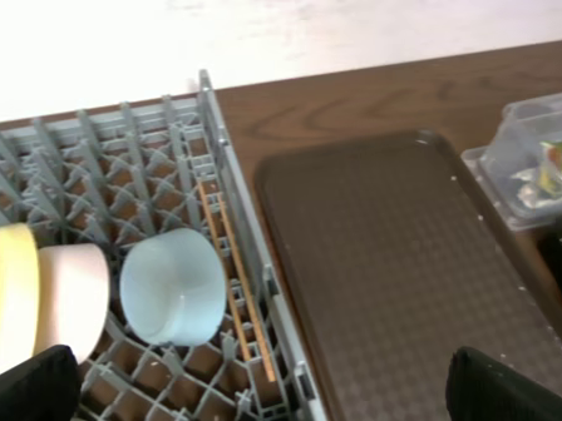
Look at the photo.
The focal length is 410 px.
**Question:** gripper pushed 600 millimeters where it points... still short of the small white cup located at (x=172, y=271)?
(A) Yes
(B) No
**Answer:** B

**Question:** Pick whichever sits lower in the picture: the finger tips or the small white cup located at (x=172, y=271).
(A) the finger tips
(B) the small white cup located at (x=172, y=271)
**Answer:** A

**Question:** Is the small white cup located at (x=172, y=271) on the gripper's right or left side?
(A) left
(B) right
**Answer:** A

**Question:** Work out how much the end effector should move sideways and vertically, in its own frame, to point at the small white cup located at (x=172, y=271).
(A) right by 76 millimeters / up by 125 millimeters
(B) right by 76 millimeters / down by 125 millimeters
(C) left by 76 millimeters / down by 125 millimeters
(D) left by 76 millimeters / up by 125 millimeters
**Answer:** C

